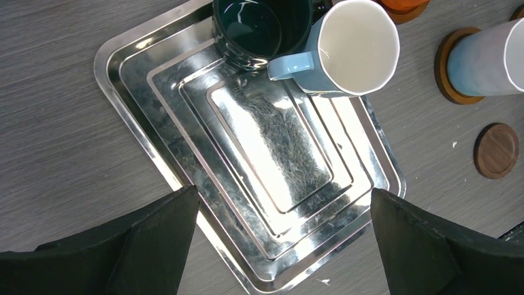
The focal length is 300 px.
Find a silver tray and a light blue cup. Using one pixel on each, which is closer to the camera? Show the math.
Silver tray: pixel (281, 154), depth ≈ 36.5 cm
Light blue cup: pixel (343, 66), depth ≈ 30.3 cm
Compare the depths: 30.3 < 36.5
Closer to the camera: light blue cup
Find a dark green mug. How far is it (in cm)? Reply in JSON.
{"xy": [263, 20], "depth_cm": 33.1}
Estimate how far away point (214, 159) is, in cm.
34.1
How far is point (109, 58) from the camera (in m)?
0.29
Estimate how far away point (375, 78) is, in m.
0.27
